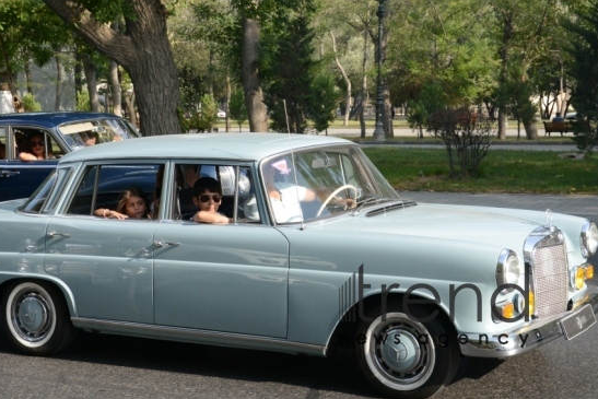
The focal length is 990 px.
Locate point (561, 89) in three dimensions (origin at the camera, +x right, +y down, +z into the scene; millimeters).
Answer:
(18073, -7608, 68249)

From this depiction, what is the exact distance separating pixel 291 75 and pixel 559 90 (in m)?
45.8

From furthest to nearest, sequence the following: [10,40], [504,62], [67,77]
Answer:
[67,77], [504,62], [10,40]

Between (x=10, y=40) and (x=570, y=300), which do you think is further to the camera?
(x=10, y=40)

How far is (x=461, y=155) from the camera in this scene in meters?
19.0

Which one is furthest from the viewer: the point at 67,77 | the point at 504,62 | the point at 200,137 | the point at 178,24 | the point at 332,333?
the point at 67,77

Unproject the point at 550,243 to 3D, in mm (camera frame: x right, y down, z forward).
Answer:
(1499, 261, 5917)

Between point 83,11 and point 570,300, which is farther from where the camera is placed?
point 83,11

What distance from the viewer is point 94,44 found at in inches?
738

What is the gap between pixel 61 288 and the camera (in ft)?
22.2

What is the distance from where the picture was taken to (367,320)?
5.79 metres

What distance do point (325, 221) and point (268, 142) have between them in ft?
2.31

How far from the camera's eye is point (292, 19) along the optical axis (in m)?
36.2

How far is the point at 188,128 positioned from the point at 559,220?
1180 inches

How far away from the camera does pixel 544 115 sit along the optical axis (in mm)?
73520

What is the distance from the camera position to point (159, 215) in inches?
259

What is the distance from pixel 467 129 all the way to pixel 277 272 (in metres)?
13.1

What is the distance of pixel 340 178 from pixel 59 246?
1994 millimetres

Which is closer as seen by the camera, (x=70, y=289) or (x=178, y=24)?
(x=70, y=289)

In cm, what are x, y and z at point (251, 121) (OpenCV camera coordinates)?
(-144, -238, 3024)

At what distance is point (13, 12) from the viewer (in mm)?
27538

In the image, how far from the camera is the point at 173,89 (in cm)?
1897

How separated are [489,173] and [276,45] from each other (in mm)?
16422
